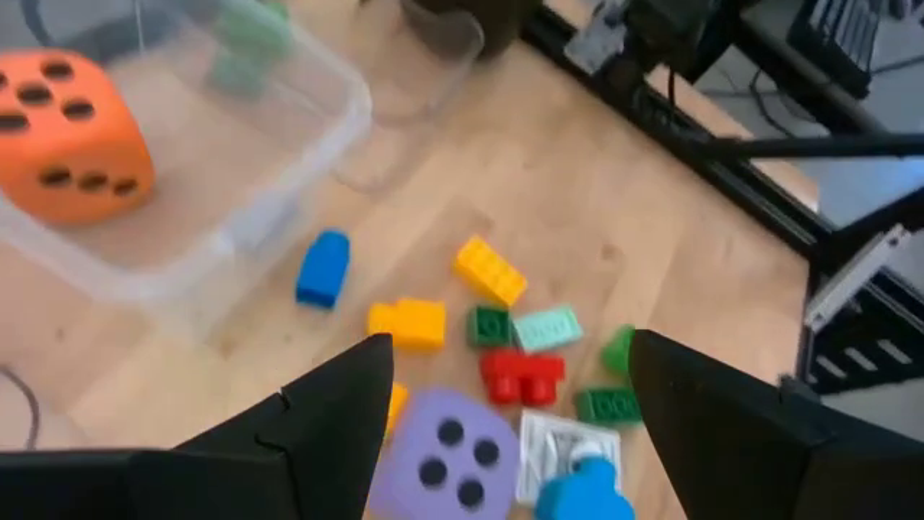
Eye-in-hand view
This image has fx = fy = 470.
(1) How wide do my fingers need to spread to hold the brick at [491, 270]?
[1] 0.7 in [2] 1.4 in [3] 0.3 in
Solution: [2]
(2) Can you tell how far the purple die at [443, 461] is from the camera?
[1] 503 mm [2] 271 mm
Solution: [2]
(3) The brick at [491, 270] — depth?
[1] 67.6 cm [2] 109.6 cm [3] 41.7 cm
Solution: [3]
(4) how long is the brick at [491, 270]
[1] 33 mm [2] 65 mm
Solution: [2]
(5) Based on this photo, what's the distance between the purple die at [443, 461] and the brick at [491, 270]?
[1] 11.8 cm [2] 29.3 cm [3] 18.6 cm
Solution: [3]
